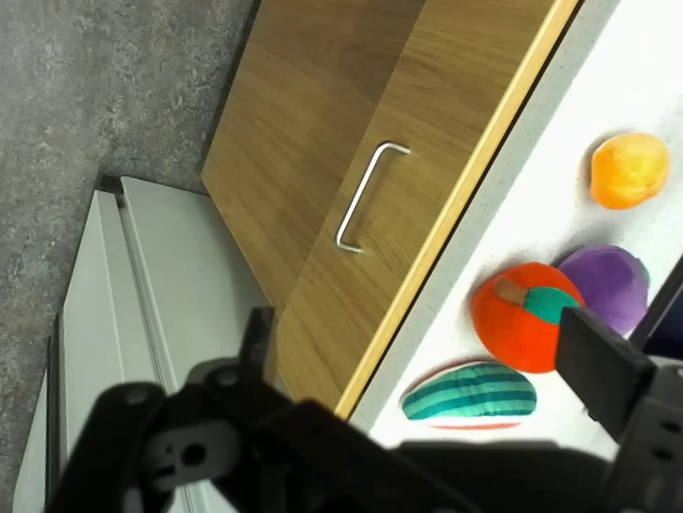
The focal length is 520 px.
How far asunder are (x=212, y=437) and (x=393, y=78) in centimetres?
43.7

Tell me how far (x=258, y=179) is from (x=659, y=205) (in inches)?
21.98

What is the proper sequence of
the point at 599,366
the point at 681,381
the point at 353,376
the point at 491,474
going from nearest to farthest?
the point at 491,474 < the point at 681,381 < the point at 599,366 < the point at 353,376

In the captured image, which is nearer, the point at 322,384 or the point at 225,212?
the point at 322,384

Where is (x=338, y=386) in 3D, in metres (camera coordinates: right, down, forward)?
(-0.003, 0.118, 0.475)

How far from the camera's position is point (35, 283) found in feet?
3.799

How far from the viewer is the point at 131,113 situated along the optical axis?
42.66 inches

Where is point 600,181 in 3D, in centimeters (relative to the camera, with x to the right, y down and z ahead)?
(18.4, -5.4, 38.4)

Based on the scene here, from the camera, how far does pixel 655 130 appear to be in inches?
16.10

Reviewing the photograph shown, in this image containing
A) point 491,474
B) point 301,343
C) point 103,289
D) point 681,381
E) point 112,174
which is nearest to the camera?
point 491,474

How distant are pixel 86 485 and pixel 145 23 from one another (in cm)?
112.1

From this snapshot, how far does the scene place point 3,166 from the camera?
102.5 centimetres

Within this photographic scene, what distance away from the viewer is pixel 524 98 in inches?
15.27

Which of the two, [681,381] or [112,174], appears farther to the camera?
[112,174]

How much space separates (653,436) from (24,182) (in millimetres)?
1213

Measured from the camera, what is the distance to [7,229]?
1081 millimetres

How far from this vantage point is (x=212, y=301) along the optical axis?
790mm

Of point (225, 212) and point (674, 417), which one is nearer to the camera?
point (674, 417)

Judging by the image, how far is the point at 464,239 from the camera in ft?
1.344

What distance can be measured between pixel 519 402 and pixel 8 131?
1.049 m

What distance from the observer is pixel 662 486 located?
0.259 ft

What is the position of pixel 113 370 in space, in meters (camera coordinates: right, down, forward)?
(-0.288, 0.144, 0.645)

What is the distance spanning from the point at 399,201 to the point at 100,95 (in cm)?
85.0
